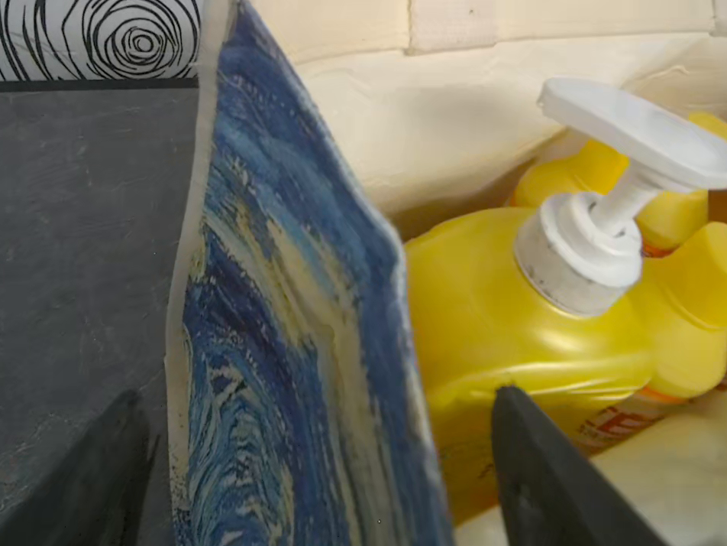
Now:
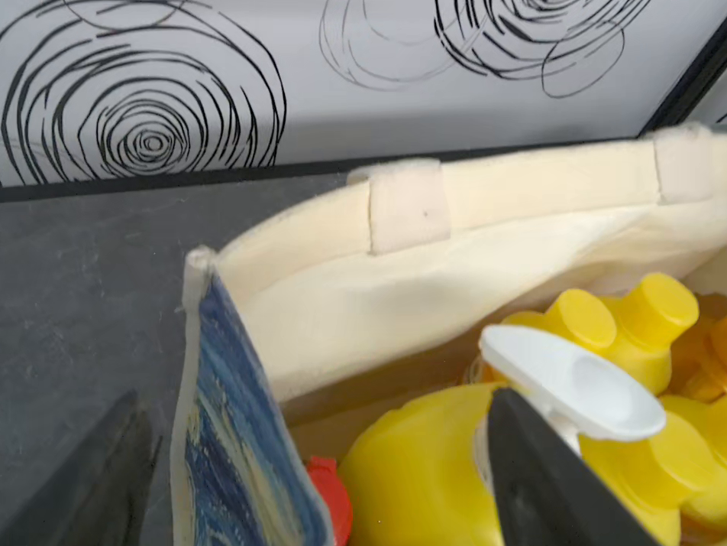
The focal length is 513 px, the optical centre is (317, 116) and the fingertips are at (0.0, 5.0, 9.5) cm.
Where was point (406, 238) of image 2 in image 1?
[449, 38]
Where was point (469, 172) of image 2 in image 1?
out of view
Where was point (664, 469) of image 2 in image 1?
out of view
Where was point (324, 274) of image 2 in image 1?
[359, 69]
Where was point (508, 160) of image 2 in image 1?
out of view
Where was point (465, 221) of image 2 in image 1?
[511, 29]
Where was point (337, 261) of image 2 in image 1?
[372, 55]
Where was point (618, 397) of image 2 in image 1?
[700, 148]
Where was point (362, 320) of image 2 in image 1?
[398, 133]
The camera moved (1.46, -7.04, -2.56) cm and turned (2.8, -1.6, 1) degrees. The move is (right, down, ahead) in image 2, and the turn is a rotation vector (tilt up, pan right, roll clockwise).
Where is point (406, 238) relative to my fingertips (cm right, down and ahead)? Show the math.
Match in image 1: (449, 38)
Lens distortion: small
Corrected for the turn = (449, 38) rotated by (-2.8, 1.6, -1) degrees = (462, 61)
Disparity in y = 61 − 238 = -177 px
Pixels from centre = 61 − 116 = -55 px
Depth = (focal length × move down − pixels from centre × move ahead) / disparity = (513 × (-7.04) − (-55) × (-2.56)) / (-177) = (-3611.52 − 140.8) / (-177) = -3752.32 / (-177) = 21.2 cm
Right of the camera ≈ 3.7 cm
Down from the camera ≈ 4.7 cm
From the fingertips = (right, down, depth) − fingertips = (3.7, 4.7, 21.2) − (0.0, 5.0, 9.5) = (3.7, -0.3, 11.7) cm
Between the fingers? no
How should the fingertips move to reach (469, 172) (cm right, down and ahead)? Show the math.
Match in image 1: out of view, so can't triangulate
Depth by eye ≈ 22.9 cm
Right of the camera ≈ 6.8 cm
Down from the camera ≈ 2.3 cm
From the fingertips = (right, down, depth) − fingertips = (6.8, 2.3, 22.9) − (0.0, 5.0, 9.5) = (6.8, -2.7, 13.4) cm
Between the fingers? no
